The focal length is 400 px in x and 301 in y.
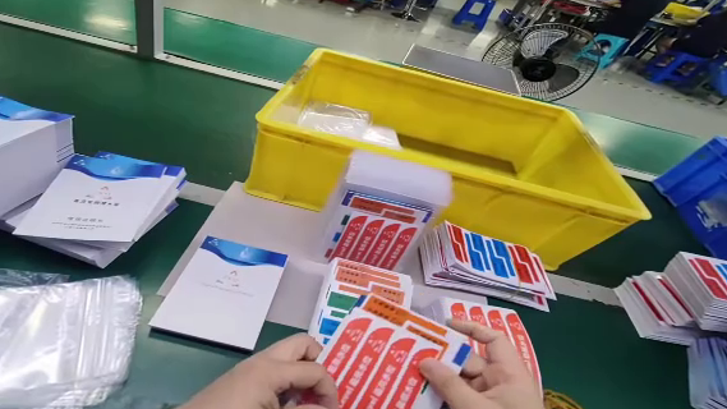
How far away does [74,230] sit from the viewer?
34.4 centimetres

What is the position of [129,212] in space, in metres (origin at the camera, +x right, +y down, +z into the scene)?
(-0.230, 0.011, 0.376)

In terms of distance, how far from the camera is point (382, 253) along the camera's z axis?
0.476 m

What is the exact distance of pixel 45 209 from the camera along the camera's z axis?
0.351 m

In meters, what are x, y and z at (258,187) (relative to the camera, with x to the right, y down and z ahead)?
(-0.146, -0.031, 0.543)

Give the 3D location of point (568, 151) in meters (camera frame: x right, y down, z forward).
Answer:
(0.315, -0.114, 0.666)

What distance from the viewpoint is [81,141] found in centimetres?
72.4

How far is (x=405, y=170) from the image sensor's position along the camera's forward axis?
44.1cm

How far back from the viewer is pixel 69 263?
41.4 centimetres

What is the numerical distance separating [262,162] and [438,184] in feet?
0.717

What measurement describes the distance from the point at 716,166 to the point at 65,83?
131.1 centimetres

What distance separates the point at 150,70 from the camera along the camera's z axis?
0.770 metres

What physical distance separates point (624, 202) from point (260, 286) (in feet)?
1.434

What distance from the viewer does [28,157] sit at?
1.124 ft

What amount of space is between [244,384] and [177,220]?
29.3cm

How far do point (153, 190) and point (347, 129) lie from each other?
38.3cm

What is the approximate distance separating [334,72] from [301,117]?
0.119m

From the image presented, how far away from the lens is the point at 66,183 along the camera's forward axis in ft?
1.242
